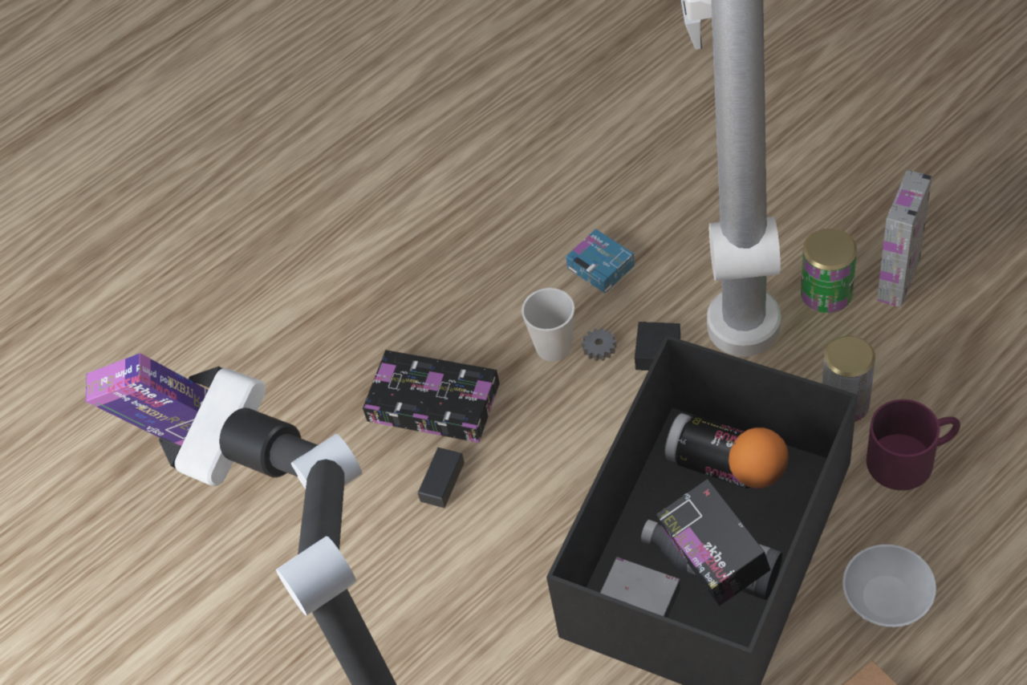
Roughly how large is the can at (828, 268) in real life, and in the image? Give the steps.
Actual size ≈ 12.4 cm
Edges: (826, 313), (830, 229)
Size in the image = √((830 − 826)² + (313 − 229)²) = 84 px
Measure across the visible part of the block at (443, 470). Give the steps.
Actual size ≈ 8.1 cm
Edges: (429, 503), (452, 450)
Size in the image = √((452 − 429)² + (503 − 450)²) = 58 px
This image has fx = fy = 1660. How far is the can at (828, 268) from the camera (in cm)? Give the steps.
Depth = focal length × actual size / size in the image = 1660 × 12.4 / 84 = 245.0 cm
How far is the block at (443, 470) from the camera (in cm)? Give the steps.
Depth = focal length × actual size / size in the image = 1660 × 8.1 / 58 = 231.8 cm
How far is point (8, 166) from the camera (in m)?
2.72
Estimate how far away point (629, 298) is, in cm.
242.4
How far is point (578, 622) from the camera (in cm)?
205.9
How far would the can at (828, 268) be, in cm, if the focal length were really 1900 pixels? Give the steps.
Depth = focal length × actual size / size in the image = 1900 × 12.4 / 84 = 280.5 cm
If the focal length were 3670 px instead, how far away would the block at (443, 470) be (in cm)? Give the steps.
Depth = focal length × actual size / size in the image = 3670 × 8.1 / 58 = 512.5 cm
